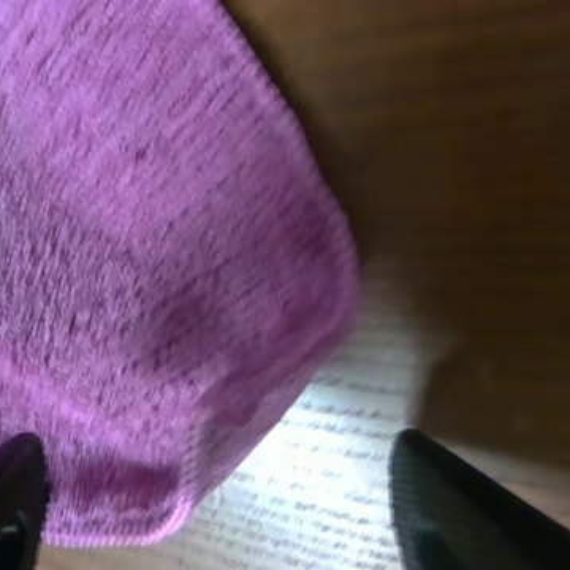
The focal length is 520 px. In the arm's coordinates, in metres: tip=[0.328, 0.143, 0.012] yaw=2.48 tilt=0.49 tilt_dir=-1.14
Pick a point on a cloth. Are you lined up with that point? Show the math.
Cloth: at (32, 250)
Going straight down, the gripper lands at: (244, 433)
Error right in the image: about -0.053 m
Error up in the image: about 0.035 m
Image right, in the arm's axes = (cos(yaw), sin(yaw)) = (cos(2.48), sin(2.48)) = (-0.789, 0.614)
Image up, in the arm's axes = (-sin(yaw), cos(yaw)) = (-0.614, -0.789)
Move = error right * image right + error up * image up = -0.053 * (-0.789, 0.614) + 0.035 * (-0.614, -0.789) = (0.020, -0.060) m
Goal = tip + move = (0.328, 0.143) + (0.020, -0.060) = (0.348, 0.083) m
Distance to move = sqrt(0.020^2 + (-0.060)^2) = 0.063 m
Lined up (within 0.02 m)? 0.063 >= 0.02, so no
